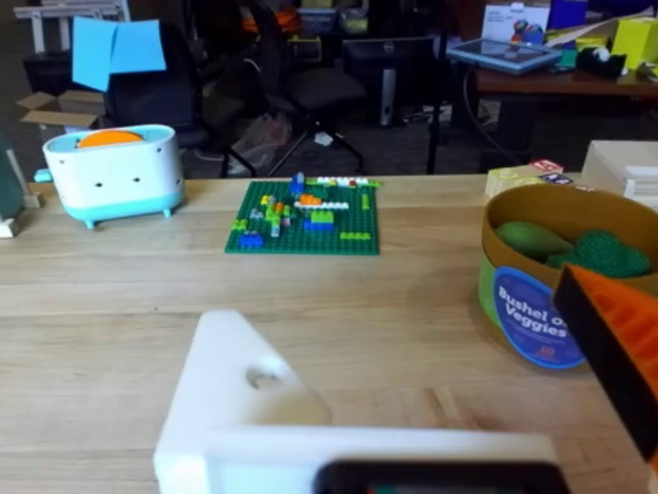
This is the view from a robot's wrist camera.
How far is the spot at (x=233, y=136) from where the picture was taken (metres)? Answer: 3.03 m
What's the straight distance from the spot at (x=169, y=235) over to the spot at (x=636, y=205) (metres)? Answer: 0.47 m
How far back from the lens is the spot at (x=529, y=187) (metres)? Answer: 0.44 m
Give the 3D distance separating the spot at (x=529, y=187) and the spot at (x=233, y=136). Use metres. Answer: 2.77 m
